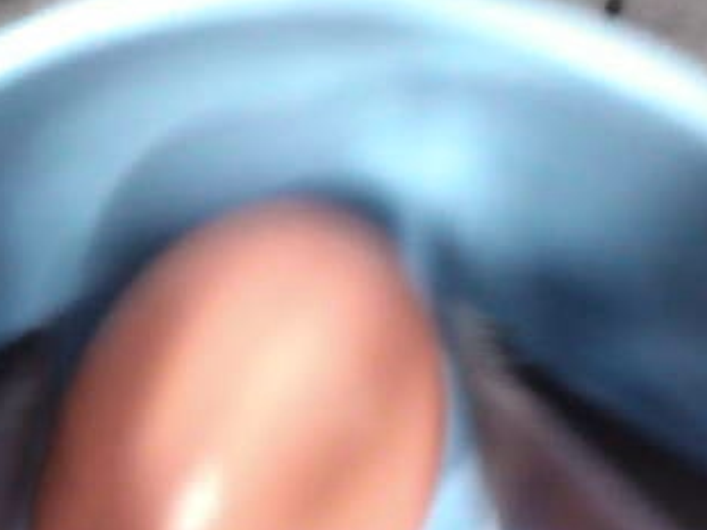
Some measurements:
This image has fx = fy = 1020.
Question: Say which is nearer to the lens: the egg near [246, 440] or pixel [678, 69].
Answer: the egg near [246, 440]

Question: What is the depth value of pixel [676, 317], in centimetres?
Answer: 12.1 cm

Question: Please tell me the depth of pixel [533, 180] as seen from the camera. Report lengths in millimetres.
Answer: 122 mm

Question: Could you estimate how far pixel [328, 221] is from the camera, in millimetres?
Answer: 126 mm

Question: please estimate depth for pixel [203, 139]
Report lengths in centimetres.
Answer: 12.1 cm

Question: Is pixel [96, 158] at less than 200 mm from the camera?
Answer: yes

